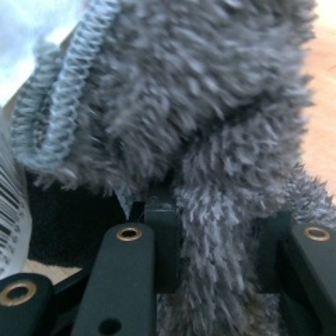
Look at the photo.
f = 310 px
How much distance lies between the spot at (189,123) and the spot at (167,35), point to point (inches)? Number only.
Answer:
0.9
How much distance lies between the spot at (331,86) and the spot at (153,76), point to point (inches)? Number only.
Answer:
4.8
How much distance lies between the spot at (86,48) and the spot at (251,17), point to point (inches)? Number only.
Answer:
1.7
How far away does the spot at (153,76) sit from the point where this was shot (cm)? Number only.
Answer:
7.6
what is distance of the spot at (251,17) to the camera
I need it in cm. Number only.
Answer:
6.9
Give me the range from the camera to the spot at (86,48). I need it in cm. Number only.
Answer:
8.1
